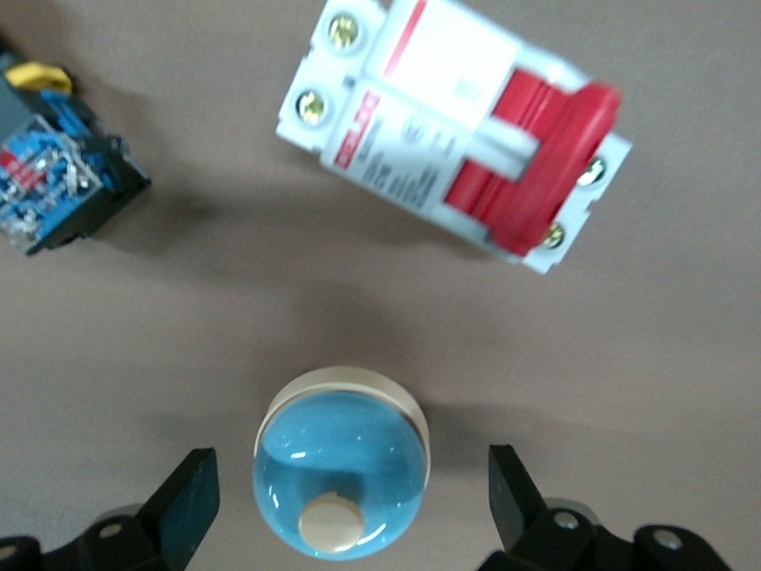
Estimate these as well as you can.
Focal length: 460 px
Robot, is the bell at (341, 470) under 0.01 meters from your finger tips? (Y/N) N
